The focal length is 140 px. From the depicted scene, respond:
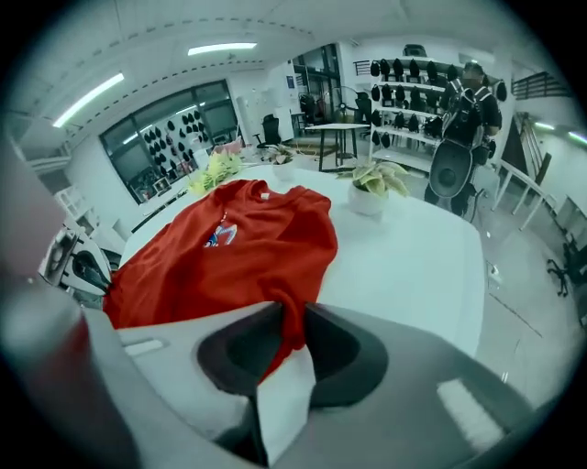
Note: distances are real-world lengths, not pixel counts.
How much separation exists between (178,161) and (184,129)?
89.8 centimetres

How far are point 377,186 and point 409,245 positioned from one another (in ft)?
0.295

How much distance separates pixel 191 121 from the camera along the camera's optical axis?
258.3cm

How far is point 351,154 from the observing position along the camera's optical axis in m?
2.696

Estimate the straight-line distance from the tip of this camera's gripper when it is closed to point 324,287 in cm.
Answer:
5.5

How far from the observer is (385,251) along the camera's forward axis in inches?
6.09

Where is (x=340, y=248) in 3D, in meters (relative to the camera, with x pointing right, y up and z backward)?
(0.062, -0.018, -0.172)

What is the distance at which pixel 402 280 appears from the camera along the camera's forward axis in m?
0.126

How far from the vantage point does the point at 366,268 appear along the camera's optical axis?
0.146 metres

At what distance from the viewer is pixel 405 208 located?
19.8cm

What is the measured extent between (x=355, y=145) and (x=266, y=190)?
2.306m

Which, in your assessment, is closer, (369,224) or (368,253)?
(368,253)

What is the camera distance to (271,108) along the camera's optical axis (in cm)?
316.8

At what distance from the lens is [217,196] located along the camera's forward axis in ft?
0.927

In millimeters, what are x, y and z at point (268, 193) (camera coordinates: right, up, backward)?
(-52, 88, -285)

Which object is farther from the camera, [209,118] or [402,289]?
[209,118]

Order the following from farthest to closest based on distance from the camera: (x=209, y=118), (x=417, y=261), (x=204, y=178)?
(x=209, y=118) → (x=204, y=178) → (x=417, y=261)

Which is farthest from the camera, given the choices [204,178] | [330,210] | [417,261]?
[204,178]

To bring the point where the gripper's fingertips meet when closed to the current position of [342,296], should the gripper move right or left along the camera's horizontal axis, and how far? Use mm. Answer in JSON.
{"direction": "right", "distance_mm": 58}

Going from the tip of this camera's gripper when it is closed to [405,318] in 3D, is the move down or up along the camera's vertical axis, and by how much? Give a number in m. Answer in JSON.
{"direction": "down", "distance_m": 0.028}

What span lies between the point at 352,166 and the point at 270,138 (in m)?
2.395

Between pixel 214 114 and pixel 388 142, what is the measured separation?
441.5 cm

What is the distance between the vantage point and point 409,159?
190.8 centimetres

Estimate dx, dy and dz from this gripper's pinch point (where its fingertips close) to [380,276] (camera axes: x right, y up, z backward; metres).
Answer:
(0.104, 0.007, -0.029)

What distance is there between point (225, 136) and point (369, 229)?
15.955 feet

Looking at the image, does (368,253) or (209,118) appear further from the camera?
(209,118)

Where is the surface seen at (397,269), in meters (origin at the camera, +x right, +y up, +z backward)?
(0.121, -0.040, -0.135)
